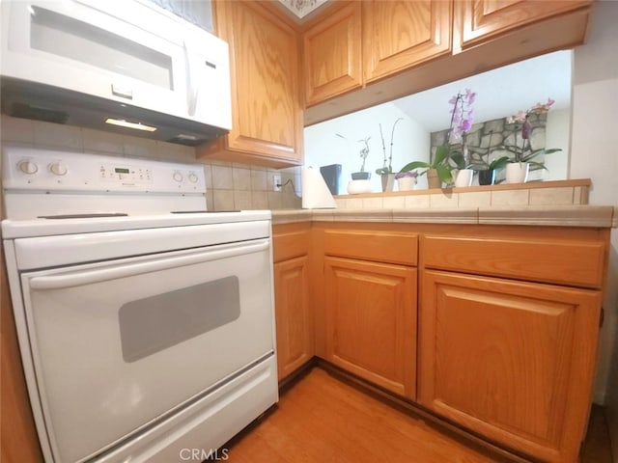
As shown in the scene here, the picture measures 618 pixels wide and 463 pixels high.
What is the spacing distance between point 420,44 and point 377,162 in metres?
1.17

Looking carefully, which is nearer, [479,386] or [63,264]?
[63,264]

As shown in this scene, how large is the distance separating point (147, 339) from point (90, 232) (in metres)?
0.32

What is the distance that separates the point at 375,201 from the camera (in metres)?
1.60

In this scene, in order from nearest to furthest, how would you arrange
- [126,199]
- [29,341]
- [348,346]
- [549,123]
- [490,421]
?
[29,341], [490,421], [126,199], [348,346], [549,123]

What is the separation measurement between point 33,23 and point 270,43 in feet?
3.08

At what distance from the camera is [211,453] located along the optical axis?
0.87 m

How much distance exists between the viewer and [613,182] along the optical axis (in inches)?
38.6

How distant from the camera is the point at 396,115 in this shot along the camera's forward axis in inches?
106

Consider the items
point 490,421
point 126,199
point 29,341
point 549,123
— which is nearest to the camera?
point 29,341

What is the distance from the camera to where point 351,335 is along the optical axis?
118cm

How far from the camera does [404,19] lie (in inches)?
43.3

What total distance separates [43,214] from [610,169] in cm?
208

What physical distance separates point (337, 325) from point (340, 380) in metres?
0.31

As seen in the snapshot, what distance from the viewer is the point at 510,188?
3.82 feet

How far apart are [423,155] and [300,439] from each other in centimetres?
363

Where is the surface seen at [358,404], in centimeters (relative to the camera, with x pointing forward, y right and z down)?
(112, 23, 79)

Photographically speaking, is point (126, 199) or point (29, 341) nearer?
point (29, 341)

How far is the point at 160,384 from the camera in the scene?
704mm

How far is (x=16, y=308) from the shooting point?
1.62ft

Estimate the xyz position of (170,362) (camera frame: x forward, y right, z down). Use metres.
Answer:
(0.72, -0.40, 0.38)

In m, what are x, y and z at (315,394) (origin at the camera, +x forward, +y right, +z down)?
(1.19, 0.03, 0.79)
